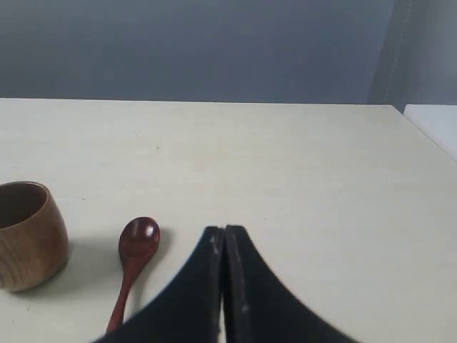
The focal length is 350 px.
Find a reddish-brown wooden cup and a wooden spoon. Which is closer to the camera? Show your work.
Reddish-brown wooden cup: at (28, 236), depth: about 28.3 cm
Wooden spoon: at (134, 256), depth: about 34.1 cm
Compare the depths: 28.3 < 34.1
Answer: reddish-brown wooden cup
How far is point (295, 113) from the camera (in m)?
0.66
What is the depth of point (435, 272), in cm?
34.9
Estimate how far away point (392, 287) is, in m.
0.33
